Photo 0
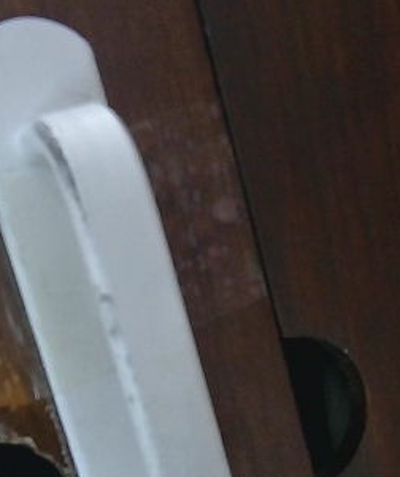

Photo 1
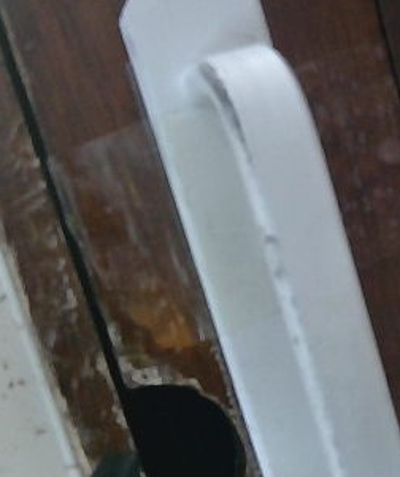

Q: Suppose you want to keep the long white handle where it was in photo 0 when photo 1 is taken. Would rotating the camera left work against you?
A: yes
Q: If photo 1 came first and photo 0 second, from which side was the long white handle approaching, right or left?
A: right
